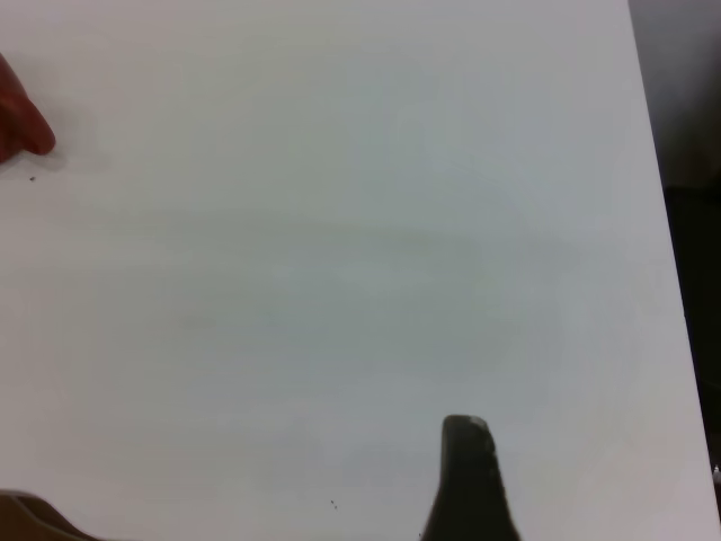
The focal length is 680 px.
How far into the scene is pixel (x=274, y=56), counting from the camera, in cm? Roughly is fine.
The depth is 63 cm.
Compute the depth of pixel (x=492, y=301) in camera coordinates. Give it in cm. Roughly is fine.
52 cm or so.
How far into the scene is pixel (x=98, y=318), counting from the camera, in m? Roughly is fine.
Pixel (x=98, y=318) sits about 0.50 m away.
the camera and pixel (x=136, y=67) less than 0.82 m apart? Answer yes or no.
yes
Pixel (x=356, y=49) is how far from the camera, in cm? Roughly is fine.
I'd estimate 64 cm.
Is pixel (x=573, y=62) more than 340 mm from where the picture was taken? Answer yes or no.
yes
